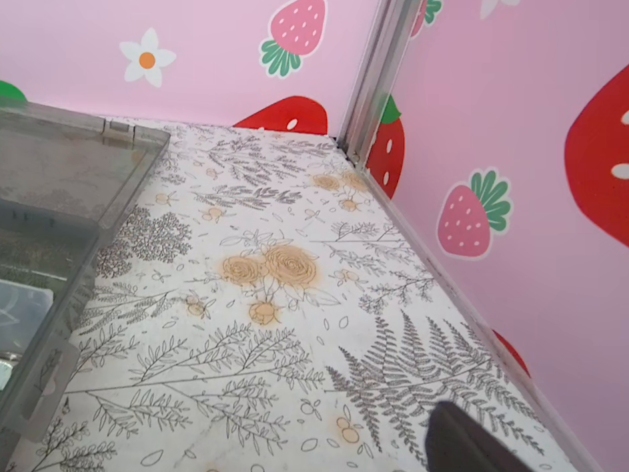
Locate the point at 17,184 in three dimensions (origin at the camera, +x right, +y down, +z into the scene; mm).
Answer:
(-243, -38, 323)

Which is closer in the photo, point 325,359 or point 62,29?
point 325,359

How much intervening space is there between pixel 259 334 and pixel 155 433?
0.291 ft

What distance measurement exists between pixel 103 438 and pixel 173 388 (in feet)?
0.143

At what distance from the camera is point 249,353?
0.916 feet

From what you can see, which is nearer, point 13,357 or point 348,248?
point 13,357

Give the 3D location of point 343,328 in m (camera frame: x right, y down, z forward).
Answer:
(0.015, 0.056, 0.322)

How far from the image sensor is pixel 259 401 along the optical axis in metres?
0.258

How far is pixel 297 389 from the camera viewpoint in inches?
10.71

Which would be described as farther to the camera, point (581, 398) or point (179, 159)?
point (179, 159)

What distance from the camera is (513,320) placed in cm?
42.0

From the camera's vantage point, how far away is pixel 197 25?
465 millimetres

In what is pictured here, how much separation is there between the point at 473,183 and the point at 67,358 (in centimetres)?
36.8

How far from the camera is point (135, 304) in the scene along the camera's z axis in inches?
10.89

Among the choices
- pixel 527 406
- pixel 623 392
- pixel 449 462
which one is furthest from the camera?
pixel 623 392

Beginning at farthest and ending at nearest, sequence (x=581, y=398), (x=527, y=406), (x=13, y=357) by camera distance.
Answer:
1. (x=581, y=398)
2. (x=527, y=406)
3. (x=13, y=357)

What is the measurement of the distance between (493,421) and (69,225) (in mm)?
271

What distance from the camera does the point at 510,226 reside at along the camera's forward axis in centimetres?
41.9

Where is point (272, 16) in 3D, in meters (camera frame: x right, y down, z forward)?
(-0.049, -0.233, 0.491)

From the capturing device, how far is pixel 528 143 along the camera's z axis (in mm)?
399

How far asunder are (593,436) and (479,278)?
0.128 metres

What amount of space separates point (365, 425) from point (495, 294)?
0.212 metres

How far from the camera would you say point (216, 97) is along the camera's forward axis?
1.698ft
